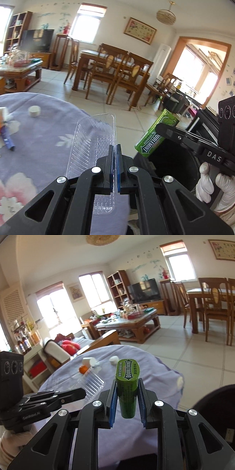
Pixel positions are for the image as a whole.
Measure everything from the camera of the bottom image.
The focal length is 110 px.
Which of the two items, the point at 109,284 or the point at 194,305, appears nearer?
the point at 194,305

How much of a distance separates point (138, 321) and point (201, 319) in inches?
59.90

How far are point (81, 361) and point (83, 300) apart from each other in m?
3.877

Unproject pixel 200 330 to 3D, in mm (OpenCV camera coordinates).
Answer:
(1598, -460, 1723)

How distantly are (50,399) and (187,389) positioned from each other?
1.153 m

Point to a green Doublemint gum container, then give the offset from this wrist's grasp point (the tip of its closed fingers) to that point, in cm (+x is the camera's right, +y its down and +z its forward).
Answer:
[127, 385], offset (-0.2, -1.2, -3.3)

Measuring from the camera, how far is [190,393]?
86.6 centimetres

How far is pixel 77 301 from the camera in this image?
3578 millimetres

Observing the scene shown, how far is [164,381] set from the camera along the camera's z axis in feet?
0.888

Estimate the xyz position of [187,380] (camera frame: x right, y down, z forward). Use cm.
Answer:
(74.9, 29.5, 100.4)

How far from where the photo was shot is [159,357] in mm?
1533

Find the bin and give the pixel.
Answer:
[234, 416]

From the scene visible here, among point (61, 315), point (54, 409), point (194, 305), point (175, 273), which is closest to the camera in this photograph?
point (54, 409)

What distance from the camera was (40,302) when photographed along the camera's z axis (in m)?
2.750

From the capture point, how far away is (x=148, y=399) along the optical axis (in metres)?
0.084

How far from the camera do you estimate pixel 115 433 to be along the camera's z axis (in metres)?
0.184

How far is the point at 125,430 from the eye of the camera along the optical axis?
0.604 feet

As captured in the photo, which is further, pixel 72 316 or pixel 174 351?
pixel 72 316

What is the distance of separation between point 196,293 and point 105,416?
6.471 ft
